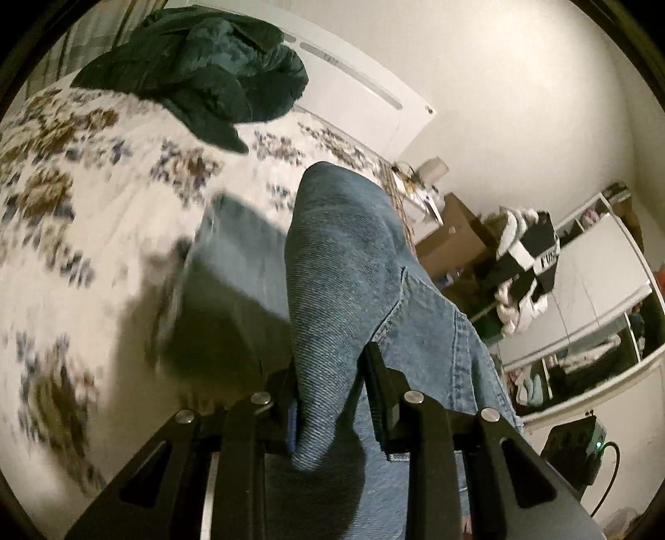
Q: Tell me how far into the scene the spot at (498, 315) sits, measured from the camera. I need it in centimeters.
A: 140.7 cm
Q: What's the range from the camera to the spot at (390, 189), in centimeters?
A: 113.1 cm
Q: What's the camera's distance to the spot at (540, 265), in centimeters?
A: 127.7 cm
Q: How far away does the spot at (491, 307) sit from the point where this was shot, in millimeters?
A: 1418 mm
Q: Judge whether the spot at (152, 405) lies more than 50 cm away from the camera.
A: no
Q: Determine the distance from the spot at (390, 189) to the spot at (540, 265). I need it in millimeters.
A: 1150 mm
